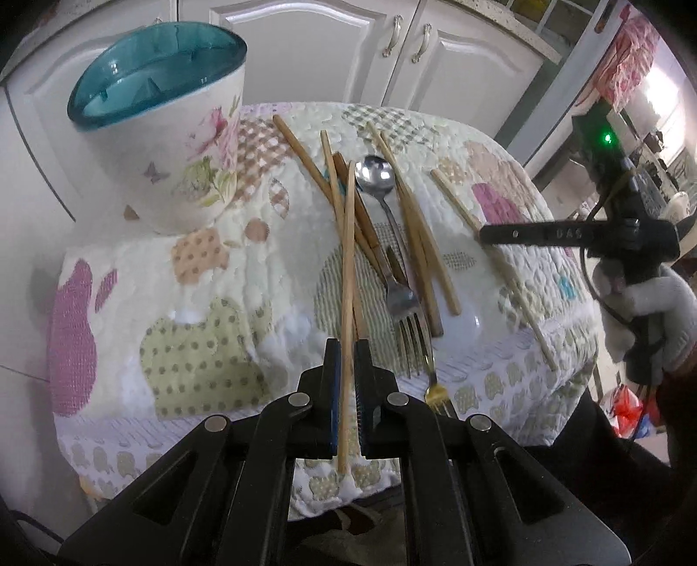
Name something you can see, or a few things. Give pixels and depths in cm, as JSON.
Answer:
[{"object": "metal spoon", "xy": [377, 174], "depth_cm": 21.8}, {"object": "floral cup", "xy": [174, 144], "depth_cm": 10.5}, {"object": "gold fork", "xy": [438, 392], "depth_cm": 16.0}, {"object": "quilted cloth", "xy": [209, 279], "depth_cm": 16.5}, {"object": "wooden chopstick", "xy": [347, 261], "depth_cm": 18.5}]

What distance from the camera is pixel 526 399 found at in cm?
16.8

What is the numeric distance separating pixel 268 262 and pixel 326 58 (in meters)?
0.48

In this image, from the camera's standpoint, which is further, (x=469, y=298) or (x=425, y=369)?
(x=469, y=298)

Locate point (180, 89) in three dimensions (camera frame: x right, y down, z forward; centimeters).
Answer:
(-7.6, -9.1, 8.2)

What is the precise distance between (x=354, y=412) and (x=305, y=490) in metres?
0.06

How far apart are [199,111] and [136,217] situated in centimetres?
13.1

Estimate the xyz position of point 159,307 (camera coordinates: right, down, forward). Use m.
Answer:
(-0.124, 0.015, 0.149)

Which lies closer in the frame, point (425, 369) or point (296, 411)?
point (296, 411)

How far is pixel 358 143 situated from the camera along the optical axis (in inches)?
10.21

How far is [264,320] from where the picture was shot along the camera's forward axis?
0.527 feet

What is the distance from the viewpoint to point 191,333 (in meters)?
0.15

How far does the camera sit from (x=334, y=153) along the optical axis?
242 millimetres

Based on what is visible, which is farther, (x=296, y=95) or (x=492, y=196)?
(x=296, y=95)

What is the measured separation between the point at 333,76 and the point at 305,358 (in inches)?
21.84

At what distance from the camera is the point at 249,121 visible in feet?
0.81

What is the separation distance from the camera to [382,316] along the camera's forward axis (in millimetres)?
179

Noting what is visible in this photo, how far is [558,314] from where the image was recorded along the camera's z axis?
216 millimetres
